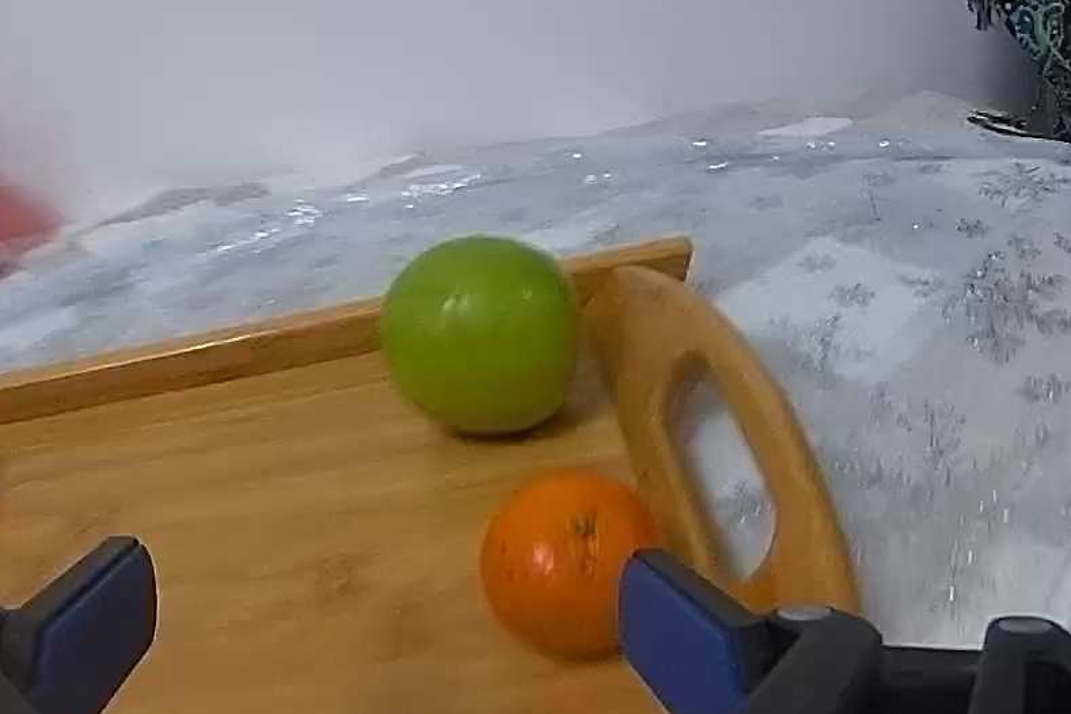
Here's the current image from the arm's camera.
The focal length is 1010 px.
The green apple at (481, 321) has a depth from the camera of 28.0 centimeters.
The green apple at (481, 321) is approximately 5.7 centimeters in width.
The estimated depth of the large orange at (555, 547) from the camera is 21.4 centimeters.
